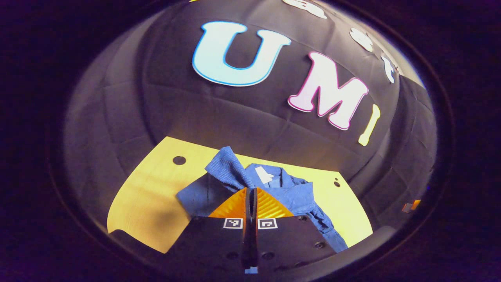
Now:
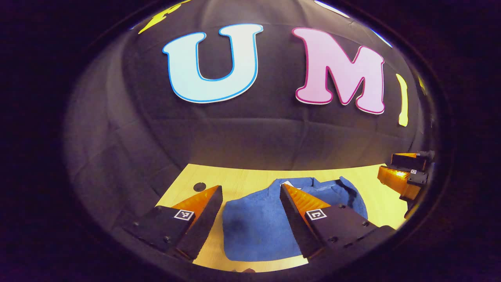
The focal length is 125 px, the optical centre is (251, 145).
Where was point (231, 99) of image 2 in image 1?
[238, 87]
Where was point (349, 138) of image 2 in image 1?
[315, 142]
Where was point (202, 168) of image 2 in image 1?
[182, 143]
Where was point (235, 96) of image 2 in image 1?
[243, 85]
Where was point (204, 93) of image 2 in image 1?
[219, 74]
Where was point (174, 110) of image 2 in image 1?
[180, 80]
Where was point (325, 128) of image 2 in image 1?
[299, 129]
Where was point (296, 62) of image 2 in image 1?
[299, 77]
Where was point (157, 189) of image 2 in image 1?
[123, 162]
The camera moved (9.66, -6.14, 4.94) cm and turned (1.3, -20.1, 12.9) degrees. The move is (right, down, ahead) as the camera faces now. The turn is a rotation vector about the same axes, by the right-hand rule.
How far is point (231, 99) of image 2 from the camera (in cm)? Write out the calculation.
Match in image 1: (238, 87)
Lens distortion: too large to triangulate
Depth ~ 31.8 cm
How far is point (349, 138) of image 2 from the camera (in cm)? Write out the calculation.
Match in image 1: (315, 142)
Lens distortion: too large to triangulate
Depth ~ 33.9 cm
